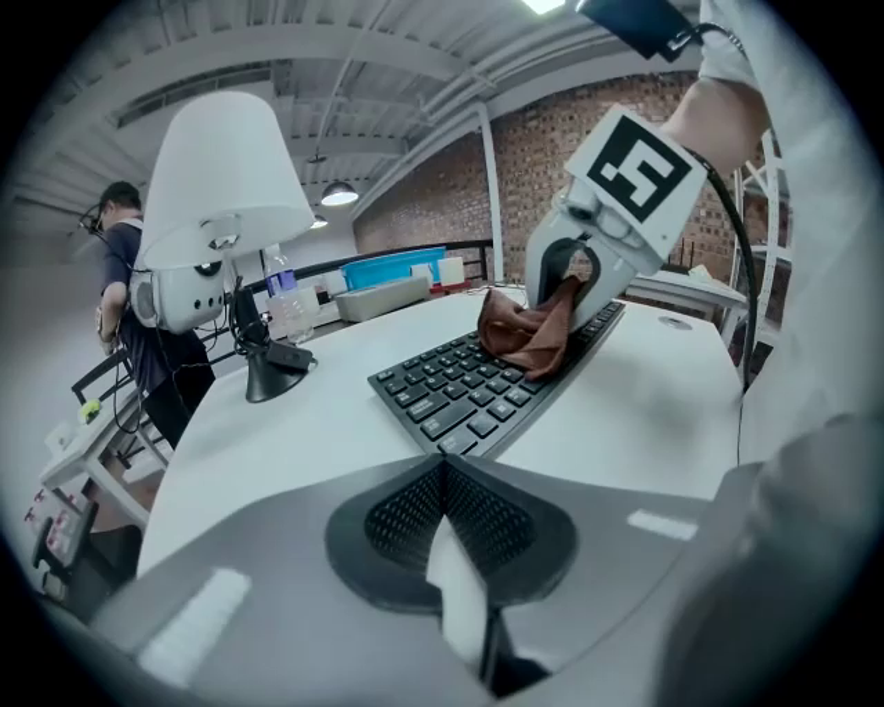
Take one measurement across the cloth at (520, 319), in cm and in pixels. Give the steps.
Real size: about 8.0 cm
Edge pixels: (482, 310), (569, 332)
Apparent size = sqrt((569 - 482)^2 + (332 - 310)^2) = 90 px
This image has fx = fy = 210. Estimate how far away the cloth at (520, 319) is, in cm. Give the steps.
Distance = focal length * real size / apparent size = 210 * 8.0 / 90 = 18.7 cm
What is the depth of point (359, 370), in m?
0.254
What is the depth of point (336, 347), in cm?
34.1
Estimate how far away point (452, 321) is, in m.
0.372
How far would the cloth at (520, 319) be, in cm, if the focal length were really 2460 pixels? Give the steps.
Distance = focal length * real size / apparent size = 2460 * 8.0 / 90 = 218.7 cm
